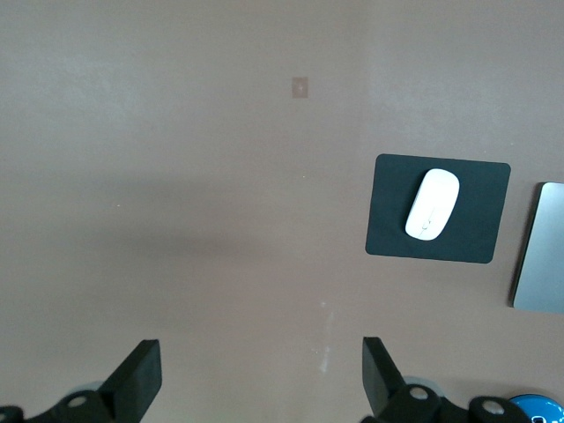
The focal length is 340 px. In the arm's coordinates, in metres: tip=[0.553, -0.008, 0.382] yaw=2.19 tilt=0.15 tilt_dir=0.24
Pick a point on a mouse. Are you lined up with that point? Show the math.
Mouse: pixel (432, 203)
Spot straight below the gripper: (291, 199)
Offset right in the image ≈ 0.213 m
Offset up in the image ≈ -0.003 m
Image right, in the arm's axes = (cos(yaw), sin(yaw)) = (cos(2.19), sin(2.19)) = (-0.580, 0.814)
Image up, in the arm's axes = (-sin(yaw), cos(yaw)) = (-0.814, -0.580)
Move = offset right × image right + offset up × image up = 0.213 × (-0.580, 0.814) + (-0.003) × (-0.814, -0.580) = (-0.121, 0.175) m
Target = tip + move = (0.553, -0.008) + (-0.121, 0.175) = (0.432, 0.167) m
Length of the move = √((-0.121)² + 0.175²) = 0.213 m
Lined up (within 0.02 m)? 0.213 ≥ 0.02, so no
